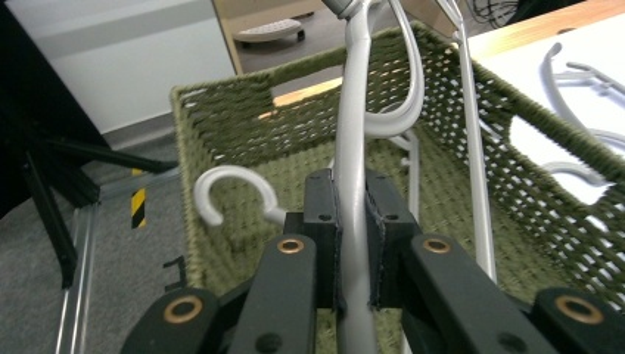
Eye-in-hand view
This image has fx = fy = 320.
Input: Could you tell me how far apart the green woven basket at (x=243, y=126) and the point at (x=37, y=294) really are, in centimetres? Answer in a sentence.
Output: I get 107.9 cm.
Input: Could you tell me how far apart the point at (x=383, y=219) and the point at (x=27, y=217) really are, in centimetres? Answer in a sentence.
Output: I get 155.3 cm.
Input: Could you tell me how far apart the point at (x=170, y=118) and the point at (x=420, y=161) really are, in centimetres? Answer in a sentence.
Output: I get 129.1 cm.
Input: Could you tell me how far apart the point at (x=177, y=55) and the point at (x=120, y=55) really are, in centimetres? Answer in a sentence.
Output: I get 19.7 cm.
